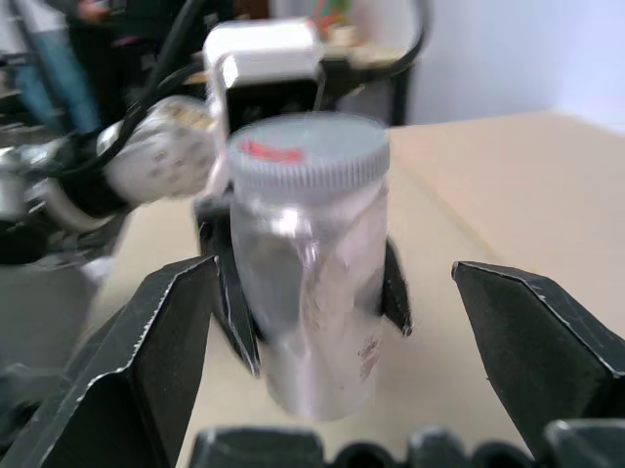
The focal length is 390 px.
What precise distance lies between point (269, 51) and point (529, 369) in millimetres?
133

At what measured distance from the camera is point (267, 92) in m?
0.153

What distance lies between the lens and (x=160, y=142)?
0.232 metres

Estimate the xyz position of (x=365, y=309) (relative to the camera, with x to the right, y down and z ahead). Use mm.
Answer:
(19, 24, 122)

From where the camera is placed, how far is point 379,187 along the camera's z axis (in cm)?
10.4

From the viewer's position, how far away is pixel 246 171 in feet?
0.316

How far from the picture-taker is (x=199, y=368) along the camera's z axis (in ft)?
0.277

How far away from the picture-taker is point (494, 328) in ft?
0.278

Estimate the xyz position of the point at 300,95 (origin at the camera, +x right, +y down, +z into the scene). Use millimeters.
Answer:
(-2, -57, 157)

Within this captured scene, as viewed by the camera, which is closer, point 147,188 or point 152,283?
point 152,283

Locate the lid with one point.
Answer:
(308, 150)

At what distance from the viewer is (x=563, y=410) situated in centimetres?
6.5

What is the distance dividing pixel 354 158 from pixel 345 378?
0.248ft

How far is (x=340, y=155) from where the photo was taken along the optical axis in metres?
0.096

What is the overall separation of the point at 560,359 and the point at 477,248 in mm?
333

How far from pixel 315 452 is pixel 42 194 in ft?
0.880

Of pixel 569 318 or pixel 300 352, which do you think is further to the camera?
pixel 300 352

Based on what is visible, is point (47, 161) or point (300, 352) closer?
point (300, 352)
